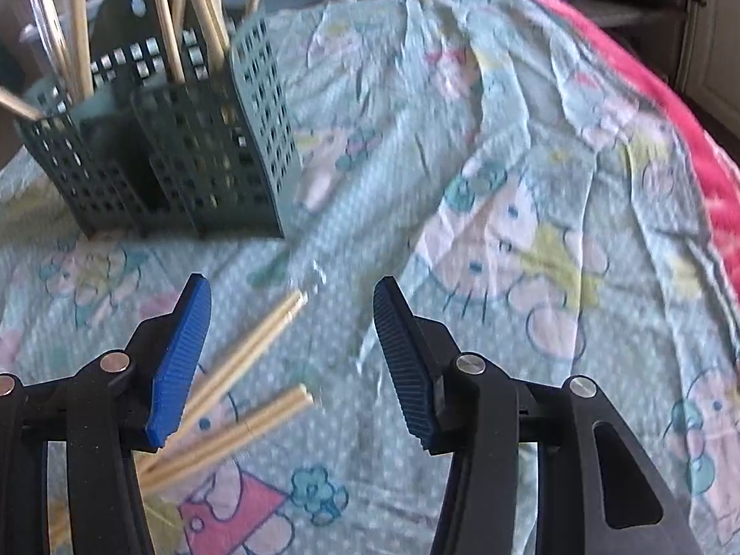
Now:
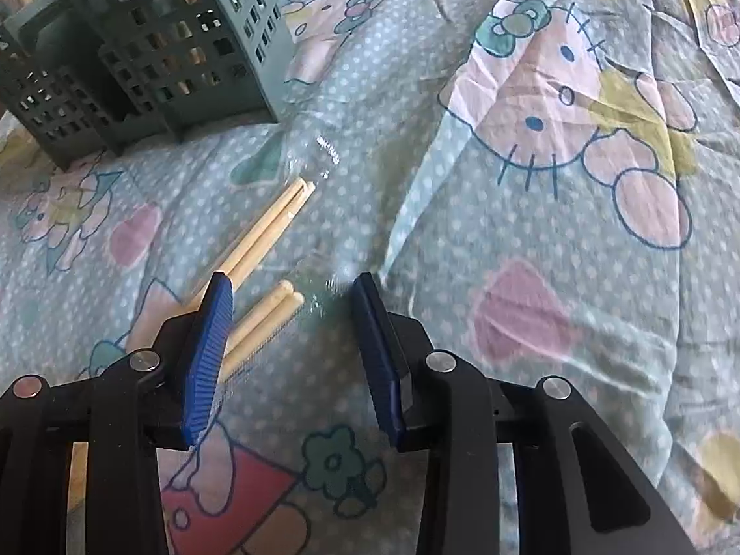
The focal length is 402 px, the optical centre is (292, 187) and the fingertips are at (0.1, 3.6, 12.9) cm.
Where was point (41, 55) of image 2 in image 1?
[95, 145]
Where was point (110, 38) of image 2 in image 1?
[162, 152]
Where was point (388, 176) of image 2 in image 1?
[364, 297]
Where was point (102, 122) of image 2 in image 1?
[136, 209]
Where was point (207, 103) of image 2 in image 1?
[230, 214]
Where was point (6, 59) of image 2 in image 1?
[60, 137]
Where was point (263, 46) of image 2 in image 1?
[281, 178]
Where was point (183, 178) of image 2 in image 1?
[206, 273]
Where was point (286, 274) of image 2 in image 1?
[287, 360]
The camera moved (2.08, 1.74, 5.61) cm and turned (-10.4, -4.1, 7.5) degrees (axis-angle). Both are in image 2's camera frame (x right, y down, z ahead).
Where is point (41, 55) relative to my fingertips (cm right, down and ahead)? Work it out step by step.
Same point in image 1: (95, 145)
Lens distortion: too large to triangulate
Depth by eye ≈ 17.1 cm
Right of the camera ≈ -13.0 cm
Down from the camera ≈ -6.9 cm
Offset = (right, down, depth) - fingertips = (-13.0, -6.9, 17.1) - (0.1, 3.6, 12.9) = (-13.1, -10.5, 4.2) cm
Is that point where the fingertips would close? no
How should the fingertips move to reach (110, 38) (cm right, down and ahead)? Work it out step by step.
Same point in image 1: (162, 152)
Lens distortion: too large to triangulate
Depth by eye ≈ 15.9 cm
Right of the camera ≈ -8.2 cm
Down from the camera ≈ -6.7 cm
Offset = (right, down, depth) - fingertips = (-8.2, -6.7, 15.9) - (0.1, 3.6, 12.9) = (-8.3, -10.3, 3.0) cm
Is that point where the fingertips would close? no
